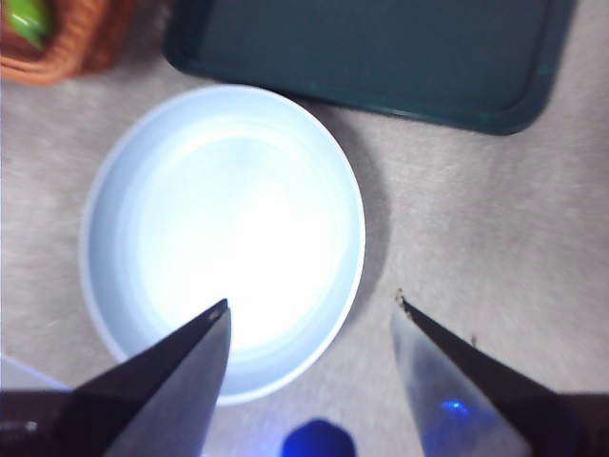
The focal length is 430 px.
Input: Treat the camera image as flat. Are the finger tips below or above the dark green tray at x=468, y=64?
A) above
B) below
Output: B
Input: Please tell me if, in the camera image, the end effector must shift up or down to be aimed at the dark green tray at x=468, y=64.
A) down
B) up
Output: B
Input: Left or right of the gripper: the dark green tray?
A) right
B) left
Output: A
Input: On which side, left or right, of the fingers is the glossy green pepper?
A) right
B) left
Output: B
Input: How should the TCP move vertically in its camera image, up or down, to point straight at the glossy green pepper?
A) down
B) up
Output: B
